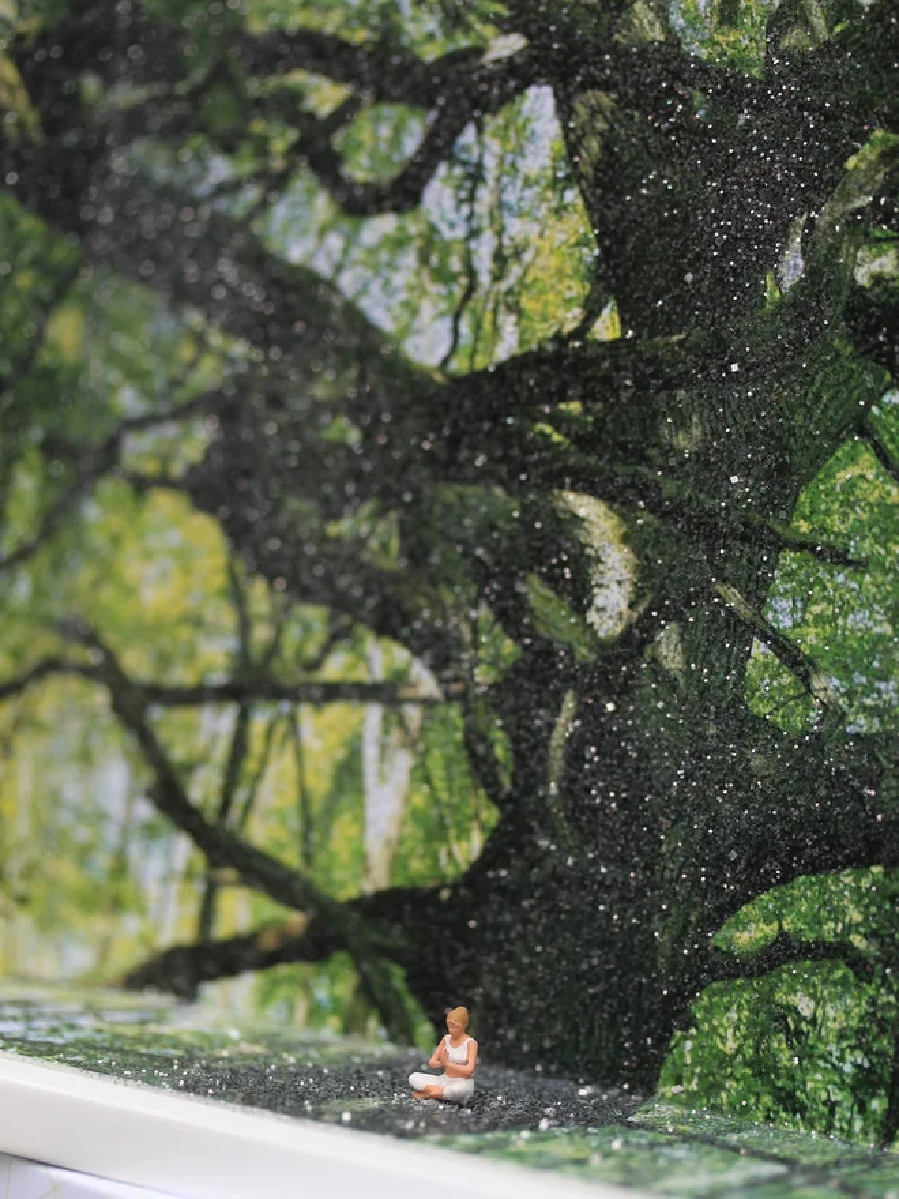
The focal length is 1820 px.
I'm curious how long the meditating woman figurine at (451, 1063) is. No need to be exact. 11 millimetres
